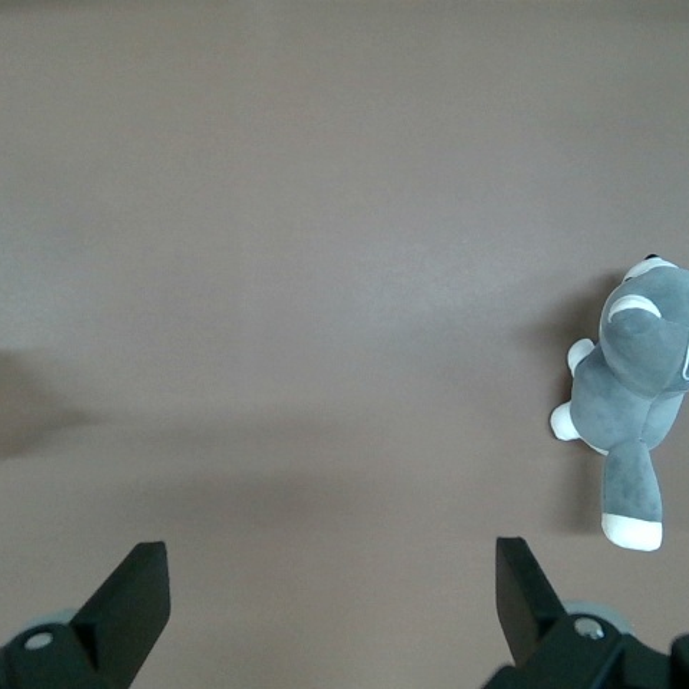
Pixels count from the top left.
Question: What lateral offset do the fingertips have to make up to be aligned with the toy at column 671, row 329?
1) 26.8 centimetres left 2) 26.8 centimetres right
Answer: 2)

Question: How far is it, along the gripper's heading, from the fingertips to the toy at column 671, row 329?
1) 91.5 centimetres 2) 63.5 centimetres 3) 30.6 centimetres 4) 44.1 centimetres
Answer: 3)

